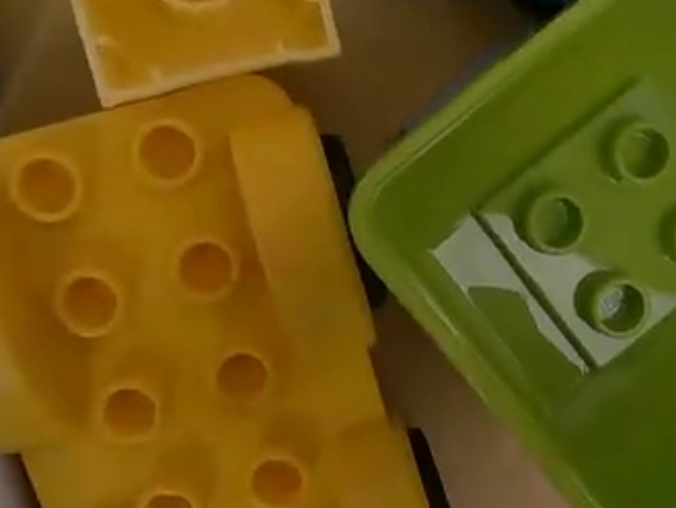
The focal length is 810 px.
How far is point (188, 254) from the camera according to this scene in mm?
114

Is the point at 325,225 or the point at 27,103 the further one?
the point at 27,103

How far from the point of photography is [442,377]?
142 mm

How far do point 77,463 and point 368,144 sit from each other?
6.7 centimetres

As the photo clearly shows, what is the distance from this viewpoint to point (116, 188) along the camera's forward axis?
0.372 ft

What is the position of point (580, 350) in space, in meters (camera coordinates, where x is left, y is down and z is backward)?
(-0.036, 0.014, -0.115)

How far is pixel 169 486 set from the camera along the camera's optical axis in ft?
0.374

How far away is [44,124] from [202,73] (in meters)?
0.038

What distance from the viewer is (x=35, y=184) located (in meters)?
0.113

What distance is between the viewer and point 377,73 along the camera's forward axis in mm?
136

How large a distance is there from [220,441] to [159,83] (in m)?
0.050

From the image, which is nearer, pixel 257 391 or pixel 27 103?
pixel 257 391

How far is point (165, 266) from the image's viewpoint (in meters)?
0.114

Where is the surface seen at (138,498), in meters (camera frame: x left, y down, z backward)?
(0.028, 0.034, -0.115)

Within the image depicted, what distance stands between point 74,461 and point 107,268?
0.092ft

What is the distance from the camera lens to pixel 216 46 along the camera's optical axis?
113 mm

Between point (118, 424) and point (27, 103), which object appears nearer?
point (118, 424)

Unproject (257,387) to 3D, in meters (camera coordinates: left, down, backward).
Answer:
(0.011, 0.019, -0.115)

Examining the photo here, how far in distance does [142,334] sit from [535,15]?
80mm

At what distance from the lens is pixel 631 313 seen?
4.48 inches
